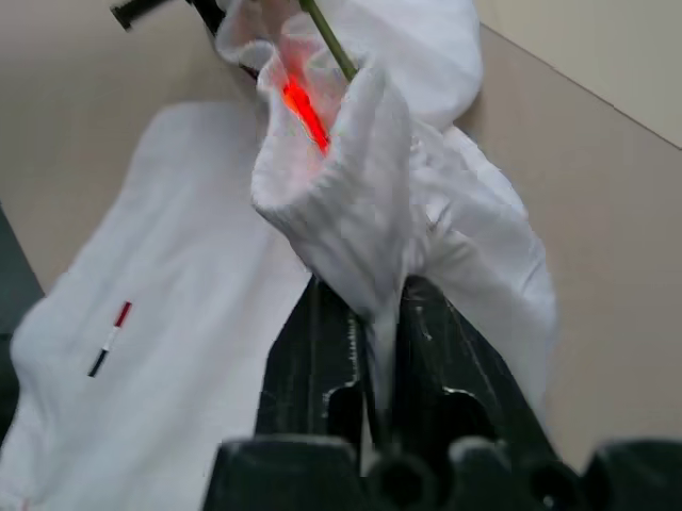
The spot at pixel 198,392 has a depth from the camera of 18.9 cm.
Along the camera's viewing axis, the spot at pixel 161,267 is 22.9 cm out.
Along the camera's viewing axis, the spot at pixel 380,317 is 6.8 cm out.
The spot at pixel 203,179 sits 26.4 cm from the camera.
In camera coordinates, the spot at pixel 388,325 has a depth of 6.8 cm.
